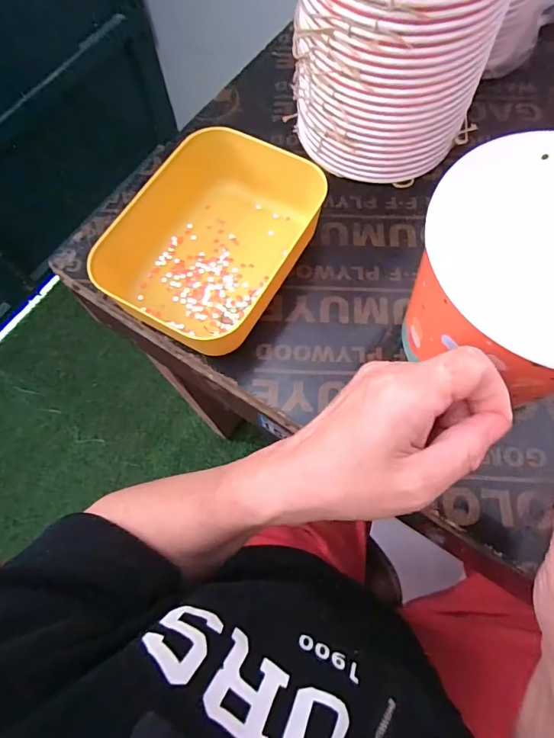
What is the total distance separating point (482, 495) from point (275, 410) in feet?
0.561

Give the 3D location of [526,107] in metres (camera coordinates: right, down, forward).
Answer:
(0.269, -0.282, 0.472)

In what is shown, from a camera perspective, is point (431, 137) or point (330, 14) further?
point (431, 137)

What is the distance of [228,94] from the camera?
50.6 centimetres

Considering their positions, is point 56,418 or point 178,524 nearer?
point 178,524

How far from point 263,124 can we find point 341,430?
1.324 feet

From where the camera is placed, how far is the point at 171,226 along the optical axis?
1.381ft

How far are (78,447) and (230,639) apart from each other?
111.0 cm

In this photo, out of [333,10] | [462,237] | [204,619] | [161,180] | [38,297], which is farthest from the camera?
[38,297]

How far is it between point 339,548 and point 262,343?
12.27 inches

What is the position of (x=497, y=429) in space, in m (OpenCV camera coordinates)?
(0.107, 0.030, 0.213)

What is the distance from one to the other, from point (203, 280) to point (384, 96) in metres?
0.216

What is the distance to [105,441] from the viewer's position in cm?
120.4

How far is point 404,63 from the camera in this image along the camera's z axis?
1.082 feet

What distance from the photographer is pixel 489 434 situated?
21.1cm

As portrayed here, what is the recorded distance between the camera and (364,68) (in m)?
0.344

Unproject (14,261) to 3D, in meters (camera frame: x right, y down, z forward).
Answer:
(-0.775, -0.316, 1.290)

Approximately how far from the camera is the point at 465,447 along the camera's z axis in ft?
0.669

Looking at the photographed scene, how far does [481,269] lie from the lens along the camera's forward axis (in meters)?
0.255

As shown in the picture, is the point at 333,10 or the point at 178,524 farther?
the point at 333,10

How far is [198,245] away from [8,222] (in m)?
1.079

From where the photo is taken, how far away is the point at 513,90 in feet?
1.589

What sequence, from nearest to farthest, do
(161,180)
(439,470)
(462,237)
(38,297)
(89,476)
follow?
1. (439,470)
2. (462,237)
3. (161,180)
4. (89,476)
5. (38,297)
